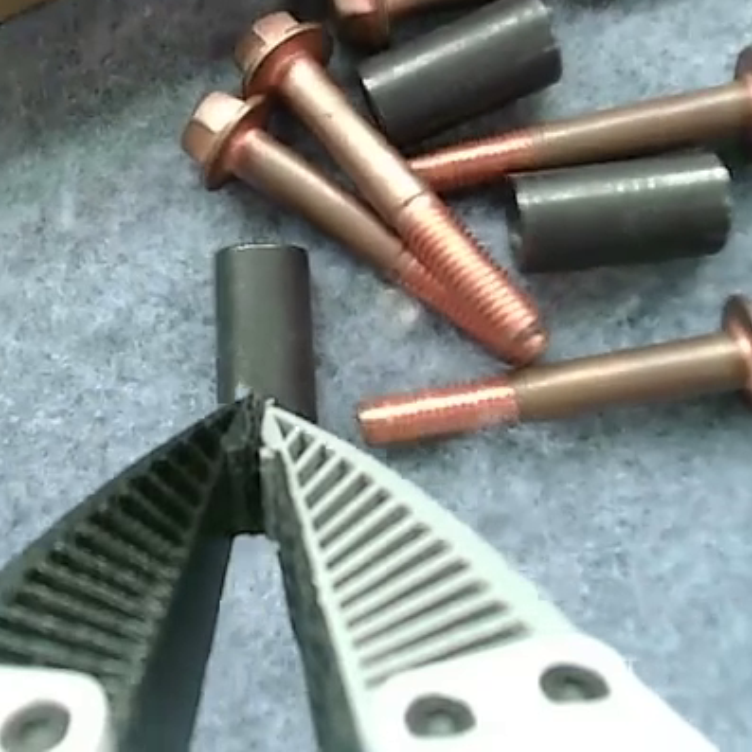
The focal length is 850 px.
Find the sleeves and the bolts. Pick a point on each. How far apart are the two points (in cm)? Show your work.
Sleeves: pixel (616, 209), depth ≈ 14.3 cm
Bolts: pixel (389, 177), depth ≈ 15.0 cm
Difference in the image plane ≈ 3.8 cm
Depth difference = 15.0 - 14.3 = 0.7 cm
Straight-line distance = sqrt(difference in the image plane^2 + depth difference^2) = sqrt(3.8^2 + 0.7^2) = 3.9 cm
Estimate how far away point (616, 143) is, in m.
0.151
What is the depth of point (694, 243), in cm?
14.3
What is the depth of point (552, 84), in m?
0.156
